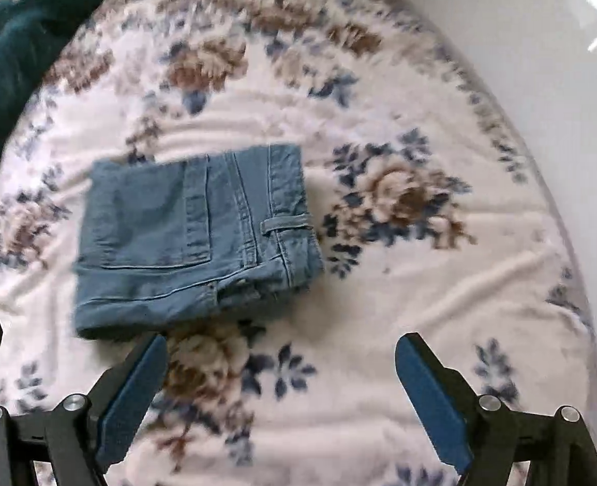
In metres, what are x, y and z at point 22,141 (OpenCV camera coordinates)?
(-0.423, -0.161, 0.338)

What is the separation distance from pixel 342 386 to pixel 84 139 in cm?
40.4

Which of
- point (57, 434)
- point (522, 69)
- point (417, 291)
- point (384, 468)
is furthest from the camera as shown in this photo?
point (522, 69)

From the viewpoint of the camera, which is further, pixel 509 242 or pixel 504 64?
pixel 504 64

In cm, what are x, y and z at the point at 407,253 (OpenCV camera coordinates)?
(9.6, 0.9, 27.2)

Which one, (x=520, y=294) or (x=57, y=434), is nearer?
(x=57, y=434)

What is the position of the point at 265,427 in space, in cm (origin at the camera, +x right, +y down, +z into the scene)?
(-2.3, 13.6, 20.8)

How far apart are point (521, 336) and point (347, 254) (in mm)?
191

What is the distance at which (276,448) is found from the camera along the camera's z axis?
201 mm

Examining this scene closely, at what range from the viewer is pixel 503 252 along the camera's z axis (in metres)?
0.275

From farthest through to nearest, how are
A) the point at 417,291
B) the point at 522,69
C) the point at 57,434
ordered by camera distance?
the point at 522,69, the point at 417,291, the point at 57,434

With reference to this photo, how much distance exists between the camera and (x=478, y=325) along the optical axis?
0.802 feet

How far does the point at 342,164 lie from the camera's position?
1.015ft

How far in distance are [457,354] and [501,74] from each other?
51.0 centimetres

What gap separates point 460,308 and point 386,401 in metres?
0.103

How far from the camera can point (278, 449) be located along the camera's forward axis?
200mm

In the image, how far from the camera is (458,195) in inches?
11.99

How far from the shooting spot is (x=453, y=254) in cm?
27.2

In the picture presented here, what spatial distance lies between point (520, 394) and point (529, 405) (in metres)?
0.020

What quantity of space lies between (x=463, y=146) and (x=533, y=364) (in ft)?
0.834

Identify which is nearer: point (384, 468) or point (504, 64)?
point (384, 468)

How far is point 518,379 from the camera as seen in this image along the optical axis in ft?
0.742

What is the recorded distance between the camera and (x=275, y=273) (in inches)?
8.77
